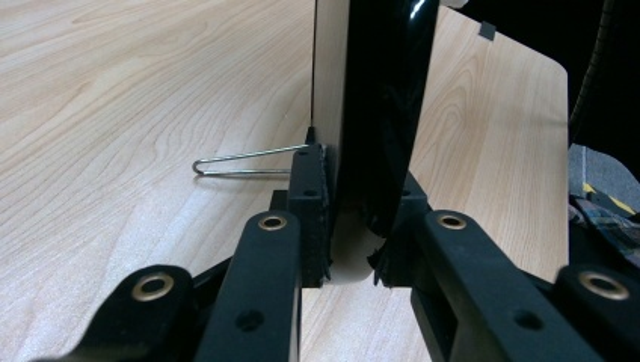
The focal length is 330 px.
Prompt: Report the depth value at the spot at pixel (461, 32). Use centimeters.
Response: about 41.7 centimeters

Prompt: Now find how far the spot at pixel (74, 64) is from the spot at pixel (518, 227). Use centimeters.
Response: about 34.6 centimeters

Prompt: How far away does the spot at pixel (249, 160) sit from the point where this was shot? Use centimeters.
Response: about 22.0 centimeters

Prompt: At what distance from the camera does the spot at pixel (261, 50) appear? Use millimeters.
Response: about 295 millimeters

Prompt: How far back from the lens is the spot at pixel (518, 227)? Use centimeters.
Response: about 24.5 centimeters

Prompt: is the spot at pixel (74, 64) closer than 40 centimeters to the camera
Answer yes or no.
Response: yes

